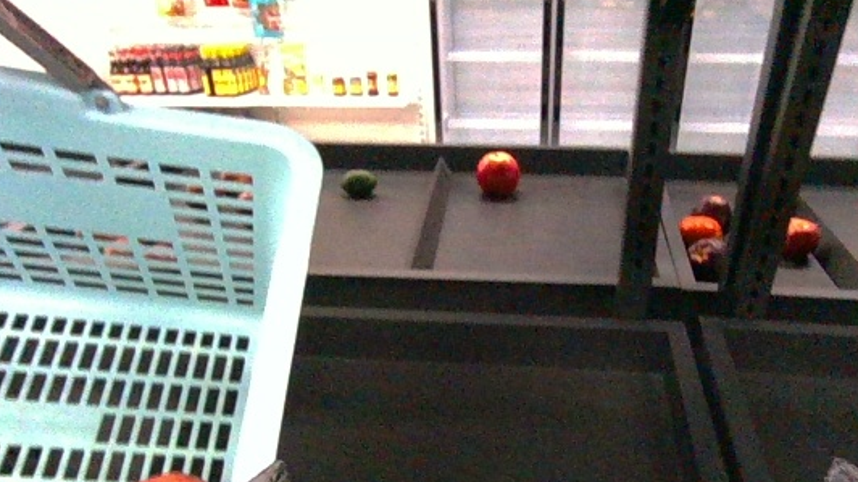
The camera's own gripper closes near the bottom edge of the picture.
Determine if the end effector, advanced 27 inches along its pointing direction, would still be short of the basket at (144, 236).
no

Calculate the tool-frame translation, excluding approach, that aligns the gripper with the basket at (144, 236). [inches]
left: 10.0 inches; down: 3.8 inches

